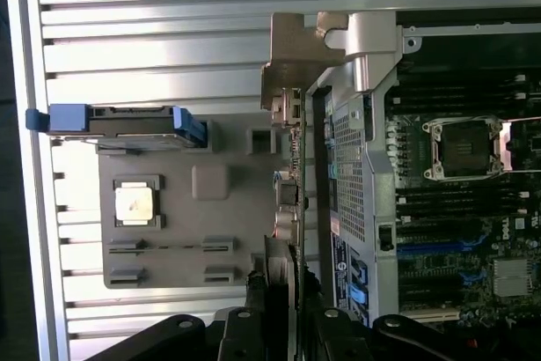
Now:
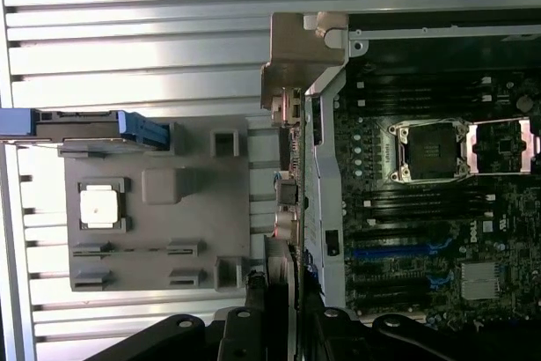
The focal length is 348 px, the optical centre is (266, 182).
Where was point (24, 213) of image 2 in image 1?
[57, 210]
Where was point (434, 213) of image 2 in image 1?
[467, 210]
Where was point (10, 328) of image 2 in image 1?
[44, 324]
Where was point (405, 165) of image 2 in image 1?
[438, 162]
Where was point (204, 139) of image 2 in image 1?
[239, 137]
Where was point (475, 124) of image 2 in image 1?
[509, 122]
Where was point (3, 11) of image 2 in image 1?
[39, 8]
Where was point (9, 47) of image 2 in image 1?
[44, 44]
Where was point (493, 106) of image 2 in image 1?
[525, 103]
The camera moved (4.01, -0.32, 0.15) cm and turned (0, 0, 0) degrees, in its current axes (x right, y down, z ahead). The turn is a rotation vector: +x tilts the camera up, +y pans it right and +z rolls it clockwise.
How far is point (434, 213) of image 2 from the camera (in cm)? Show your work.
Same point in image 1: (467, 210)
Lens distortion: small
With the camera's turn undone = (467, 210) rotated by (0, 0, 0) degrees = (467, 210)
Parallax in x = 467 - 434 = 33 px
Pixels from centre = 467 - 266 = 201 px
Depth = (focal length * move right - pixels from centre * move ahead) / parallax = (348 * 4.01 - 201 * 0.15) / 33 = (1395.48 - 30.15) / 33 = 1365.33 / 33 = 41.4 cm
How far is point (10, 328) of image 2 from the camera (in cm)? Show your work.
Same point in image 1: (44, 324)
Lens distortion: small
With the camera's turn undone = (44, 324) rotated by (0, 0, 0) degrees = (44, 324)
Parallax in x = 44 - 10 = 34 px
Pixels from centre = 44 - 266 = -222 px
Depth = (focal length * move right - pixels from centre * move ahead) / parallax = (348 * 4.01 - (-222) * 0.15) / 34 = (1395.48 - (-33.3)) / 34 = 1428.78 / 34 = 42.0 cm
